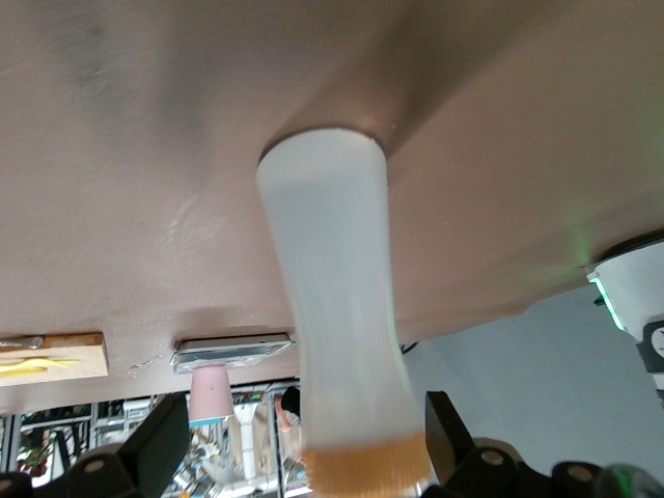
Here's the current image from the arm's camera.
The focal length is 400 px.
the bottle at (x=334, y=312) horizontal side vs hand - Right
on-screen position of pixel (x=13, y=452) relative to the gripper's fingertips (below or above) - Below
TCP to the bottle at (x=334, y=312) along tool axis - 0.5 inches
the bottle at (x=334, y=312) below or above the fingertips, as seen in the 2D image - Above
